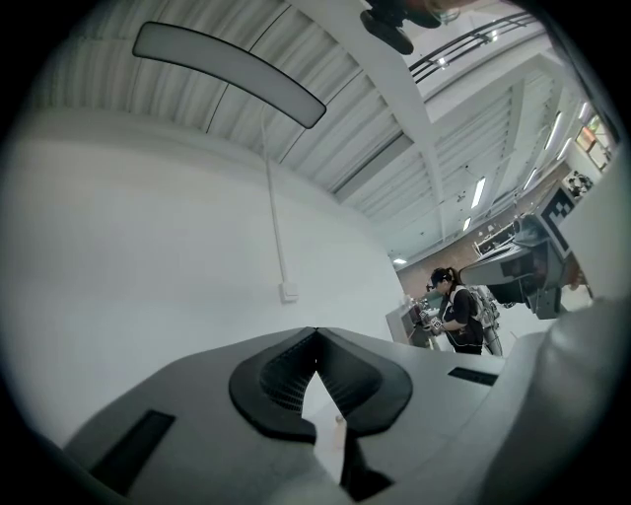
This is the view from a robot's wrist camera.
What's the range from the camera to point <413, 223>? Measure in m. 3.371 m
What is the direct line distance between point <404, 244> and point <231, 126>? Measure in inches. 210.1 in
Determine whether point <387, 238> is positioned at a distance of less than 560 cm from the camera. yes
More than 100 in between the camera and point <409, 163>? no
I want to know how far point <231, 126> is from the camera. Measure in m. 0.894 m
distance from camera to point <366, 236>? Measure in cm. 206.1 cm
